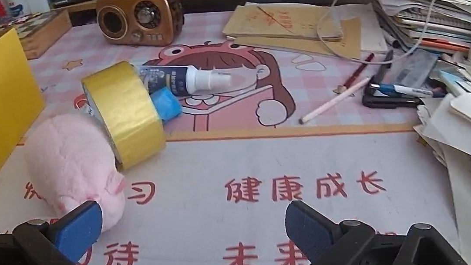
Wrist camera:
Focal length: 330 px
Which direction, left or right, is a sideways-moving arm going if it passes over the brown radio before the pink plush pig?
left
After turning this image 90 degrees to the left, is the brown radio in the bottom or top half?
bottom
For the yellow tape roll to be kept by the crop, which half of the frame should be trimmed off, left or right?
right
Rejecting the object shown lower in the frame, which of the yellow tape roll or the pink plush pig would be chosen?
the yellow tape roll
